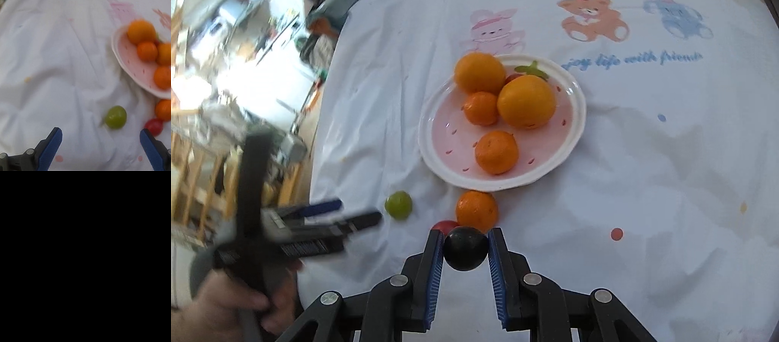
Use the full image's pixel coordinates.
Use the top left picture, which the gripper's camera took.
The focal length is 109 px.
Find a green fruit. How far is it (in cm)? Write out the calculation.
Location: (116, 117)
Opposite edges: (110, 128), (122, 107)
Size in the image = √((122 - 110)² + (128 - 107)²) = 24 px
Physical size ≈ 3.5 cm
Depth = focal length × physical size / size in the image = 109 × 3.5 / 24 = 15.9 cm
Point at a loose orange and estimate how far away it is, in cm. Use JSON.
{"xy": [165, 109], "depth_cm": 15.6}
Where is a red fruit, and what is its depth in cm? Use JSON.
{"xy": [154, 126], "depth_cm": 15.8}
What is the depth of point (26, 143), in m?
0.120
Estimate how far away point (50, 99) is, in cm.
14.7
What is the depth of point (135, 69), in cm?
19.7
